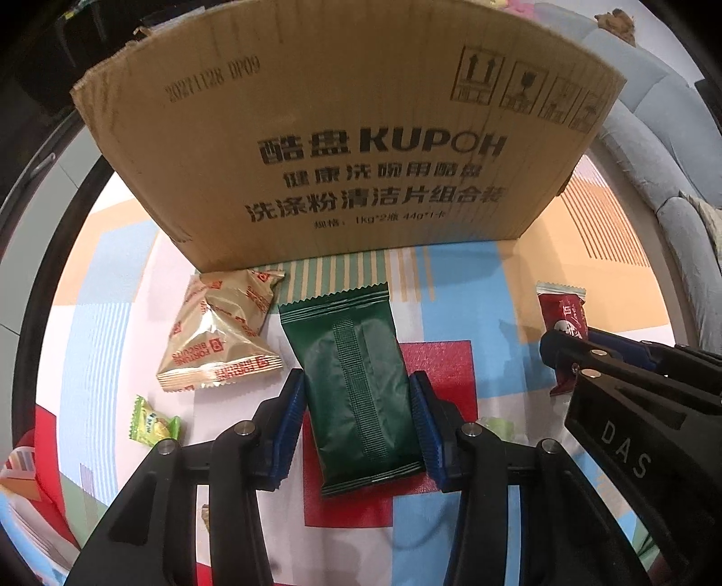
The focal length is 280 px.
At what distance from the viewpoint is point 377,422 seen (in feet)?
0.356

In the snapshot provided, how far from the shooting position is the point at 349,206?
0.428 ft

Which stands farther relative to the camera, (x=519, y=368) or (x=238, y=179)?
(x=519, y=368)

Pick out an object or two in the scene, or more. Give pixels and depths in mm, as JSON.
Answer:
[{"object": "small green candy", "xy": [151, 420], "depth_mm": 120}, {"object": "large KUPOH cardboard box", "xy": [351, 148], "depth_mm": 96}, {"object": "dark green snack packet", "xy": [357, 374], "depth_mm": 117}]

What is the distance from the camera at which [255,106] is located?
0.070 m

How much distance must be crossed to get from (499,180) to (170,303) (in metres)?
0.221

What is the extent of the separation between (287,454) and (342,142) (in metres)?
0.111

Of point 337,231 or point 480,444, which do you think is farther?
point 337,231

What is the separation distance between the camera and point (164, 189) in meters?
0.093

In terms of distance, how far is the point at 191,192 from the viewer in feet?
0.326

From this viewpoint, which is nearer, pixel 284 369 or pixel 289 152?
pixel 289 152

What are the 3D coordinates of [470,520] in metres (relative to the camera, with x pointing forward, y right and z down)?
(0.043, 0.024, 0.046)

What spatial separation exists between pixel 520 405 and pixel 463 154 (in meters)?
0.141

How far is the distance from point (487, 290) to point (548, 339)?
0.198ft

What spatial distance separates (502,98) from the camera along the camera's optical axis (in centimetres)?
7.2

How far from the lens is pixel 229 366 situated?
0.404 ft

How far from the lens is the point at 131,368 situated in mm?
146

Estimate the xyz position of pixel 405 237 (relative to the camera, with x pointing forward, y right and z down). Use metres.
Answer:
(0.164, 0.029, -0.042)
